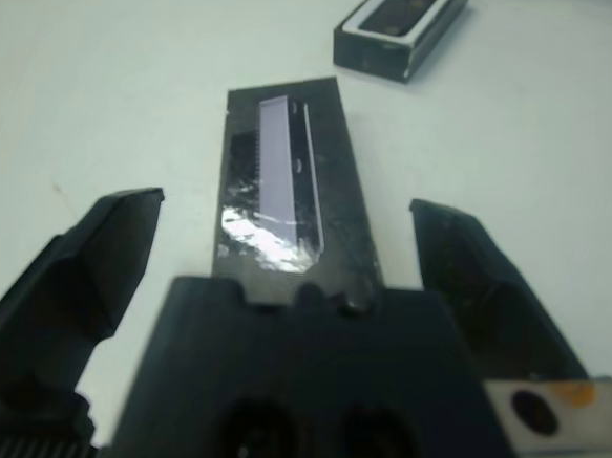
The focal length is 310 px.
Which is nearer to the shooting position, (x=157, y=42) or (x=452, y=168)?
(x=452, y=168)

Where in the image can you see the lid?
(287, 181)

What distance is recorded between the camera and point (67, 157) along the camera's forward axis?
0.533ft

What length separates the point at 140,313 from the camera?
0.114m

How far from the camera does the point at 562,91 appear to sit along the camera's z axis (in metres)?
0.165

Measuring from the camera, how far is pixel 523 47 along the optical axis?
0.187 m

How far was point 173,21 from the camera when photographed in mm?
232

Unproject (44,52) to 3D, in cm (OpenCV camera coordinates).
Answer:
(-20.4, -13.8, 22.4)

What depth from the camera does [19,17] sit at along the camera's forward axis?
264 millimetres

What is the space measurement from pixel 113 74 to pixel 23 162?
3.25 inches

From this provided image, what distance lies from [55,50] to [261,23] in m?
0.163

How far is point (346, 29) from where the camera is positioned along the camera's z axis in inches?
6.79

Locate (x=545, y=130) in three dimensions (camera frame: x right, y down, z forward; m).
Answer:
(0.114, -0.047, 0.152)

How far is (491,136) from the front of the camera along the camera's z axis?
0.152 meters

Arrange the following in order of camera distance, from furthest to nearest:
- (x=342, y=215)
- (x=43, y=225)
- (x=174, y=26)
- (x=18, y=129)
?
(x=174, y=26)
(x=18, y=129)
(x=43, y=225)
(x=342, y=215)

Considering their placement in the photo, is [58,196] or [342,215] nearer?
[342,215]

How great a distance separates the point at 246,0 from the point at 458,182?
0.726 feet

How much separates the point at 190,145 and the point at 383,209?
105mm
